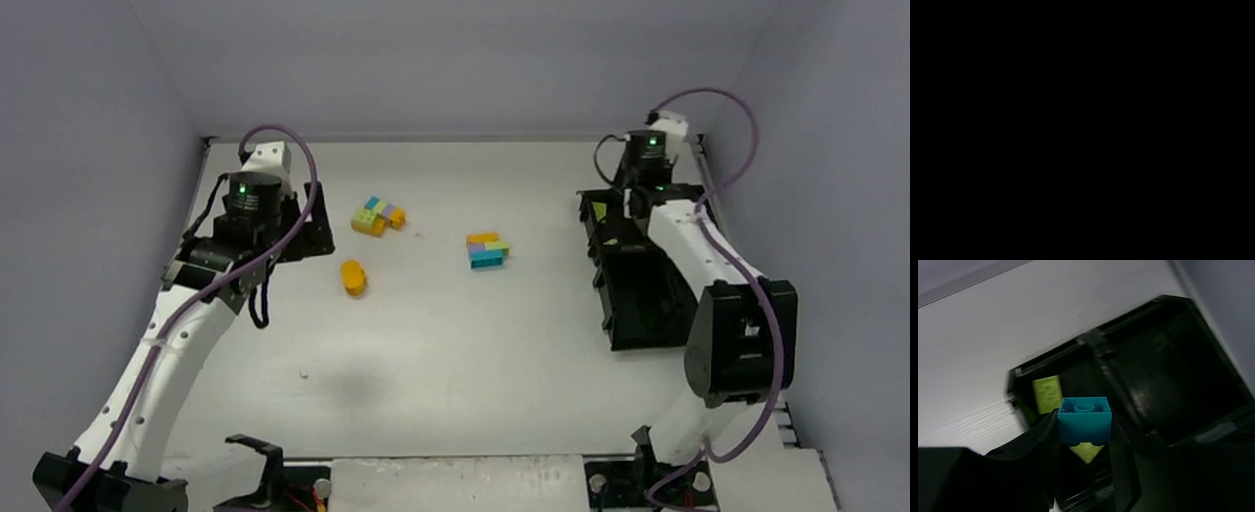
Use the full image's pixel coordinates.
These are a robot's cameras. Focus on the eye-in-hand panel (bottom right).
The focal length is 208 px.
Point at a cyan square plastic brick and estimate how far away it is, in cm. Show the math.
Pixel: (1084, 418)
Edges: (1058, 422), (1111, 420)
Apparent size = sqrt((1111 - 1058)^2 + (422 - 420)^2) = 53 px
Physical size ≈ 3.1 cm
Depth = focal length * physical size / apparent size = 208 * 3.1 / 53 = 12.2 cm
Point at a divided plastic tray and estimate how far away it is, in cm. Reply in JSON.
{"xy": [1171, 360], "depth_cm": 30.5}
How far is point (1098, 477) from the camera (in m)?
0.23
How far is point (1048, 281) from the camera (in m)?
0.33
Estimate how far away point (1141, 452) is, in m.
0.07
